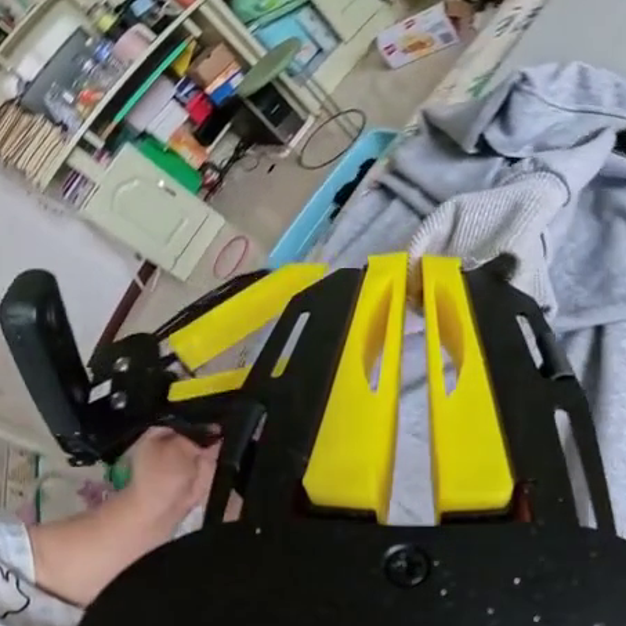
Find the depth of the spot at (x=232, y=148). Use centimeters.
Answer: roughly 281.4 centimeters
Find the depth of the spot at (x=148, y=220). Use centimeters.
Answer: roughly 224.3 centimeters
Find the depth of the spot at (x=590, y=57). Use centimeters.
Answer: roughly 43.9 centimeters
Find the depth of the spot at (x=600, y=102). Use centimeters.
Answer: roughly 37.0 centimeters
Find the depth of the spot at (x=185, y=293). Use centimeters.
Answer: roughly 248.4 centimeters
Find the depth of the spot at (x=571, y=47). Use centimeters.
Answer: roughly 48.0 centimeters
